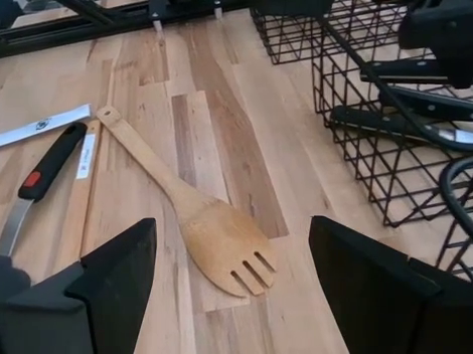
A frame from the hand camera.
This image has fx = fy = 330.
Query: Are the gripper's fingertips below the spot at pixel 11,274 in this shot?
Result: no
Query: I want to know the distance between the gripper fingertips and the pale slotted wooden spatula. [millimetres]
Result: around 167 mm
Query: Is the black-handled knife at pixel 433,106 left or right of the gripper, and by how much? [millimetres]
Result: right by 214 mm
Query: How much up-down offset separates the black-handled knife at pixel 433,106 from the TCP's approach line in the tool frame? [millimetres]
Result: up by 5 mm
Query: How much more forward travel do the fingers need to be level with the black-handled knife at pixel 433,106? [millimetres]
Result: around 231 mm
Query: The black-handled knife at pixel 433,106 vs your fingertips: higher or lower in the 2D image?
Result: higher
